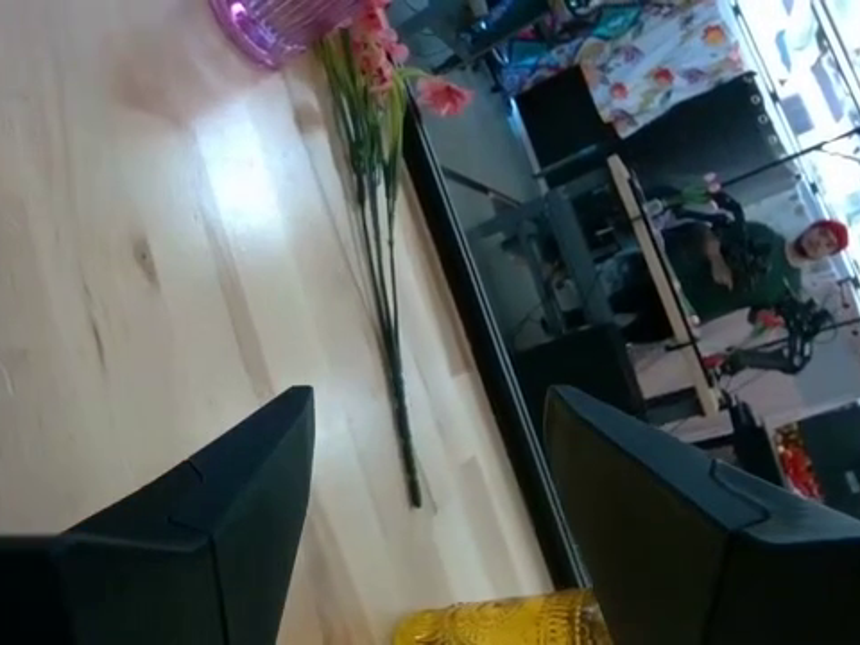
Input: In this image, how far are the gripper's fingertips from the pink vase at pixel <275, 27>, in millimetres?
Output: ~283 millimetres
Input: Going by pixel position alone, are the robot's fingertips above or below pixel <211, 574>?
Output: above
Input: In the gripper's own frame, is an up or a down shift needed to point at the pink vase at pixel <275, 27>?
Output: up
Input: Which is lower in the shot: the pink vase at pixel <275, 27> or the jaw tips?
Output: the jaw tips
